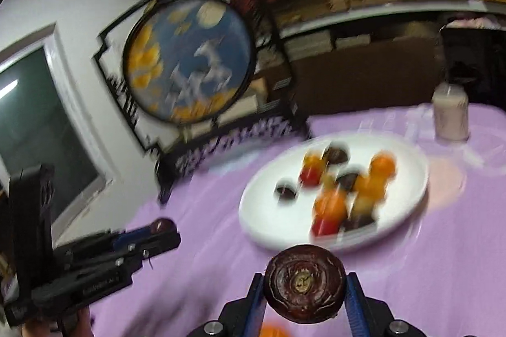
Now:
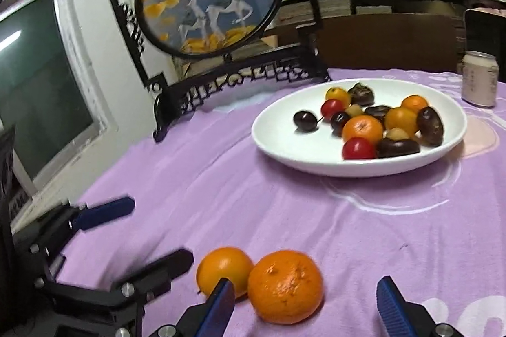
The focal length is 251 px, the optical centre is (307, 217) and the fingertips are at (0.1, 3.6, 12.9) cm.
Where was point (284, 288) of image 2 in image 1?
out of view
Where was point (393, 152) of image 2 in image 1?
[358, 224]
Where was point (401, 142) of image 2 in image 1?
[366, 213]
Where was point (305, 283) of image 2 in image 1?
out of view
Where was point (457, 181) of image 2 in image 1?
[416, 241]
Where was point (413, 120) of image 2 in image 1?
[377, 187]
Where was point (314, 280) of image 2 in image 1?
out of view
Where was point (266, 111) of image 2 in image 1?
[251, 183]
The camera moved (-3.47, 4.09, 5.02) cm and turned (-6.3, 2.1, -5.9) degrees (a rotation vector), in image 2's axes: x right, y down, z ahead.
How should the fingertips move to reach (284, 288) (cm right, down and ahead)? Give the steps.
Match in image 1: out of view, so can't triangulate
Depth by eye ≈ 13.1 cm
Right of the camera = (x - centre x) · depth / focal length = (284 - 307) · 13.1 / 251 = -1.2 cm
Down from the camera = (y - centre y) · depth / focal length = (288 - 217) · 13.1 / 251 = 3.7 cm
From the fingertips = (right, down, depth) - fingertips = (-1.2, 3.7, 13.1) - (0.1, 3.6, 12.9) = (-1.3, 0.1, 0.2) cm
Between the fingers? yes
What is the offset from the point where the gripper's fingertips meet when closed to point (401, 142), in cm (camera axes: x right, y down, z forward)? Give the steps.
Match in image 1: (366, 213)
Lens distortion: too large to triangulate
Depth by eye ≈ 19.1 cm
Right of the camera ≈ 7.8 cm
Down from the camera ≈ -6.1 cm
From the fingertips = (right, down, depth) - fingertips = (7.8, -6.1, 19.1) - (0.1, 3.6, 12.9) = (7.7, -9.7, 6.2) cm
Between the fingers? no
